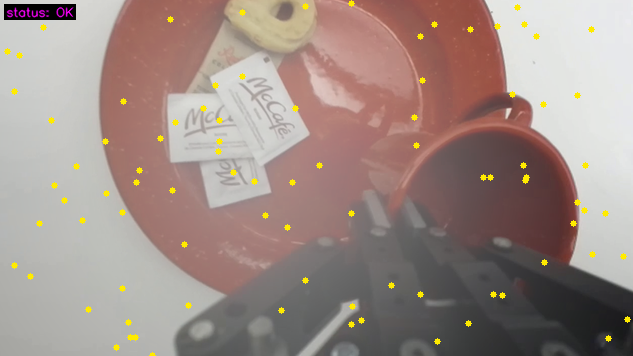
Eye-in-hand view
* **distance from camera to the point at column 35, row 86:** 222 mm
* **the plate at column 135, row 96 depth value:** 218 mm
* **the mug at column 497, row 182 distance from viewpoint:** 211 mm
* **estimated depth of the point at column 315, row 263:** 111 mm
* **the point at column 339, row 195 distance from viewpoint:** 272 mm
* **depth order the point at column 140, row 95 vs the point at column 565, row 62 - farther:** the point at column 565, row 62
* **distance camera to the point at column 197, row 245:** 250 mm
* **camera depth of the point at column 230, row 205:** 260 mm
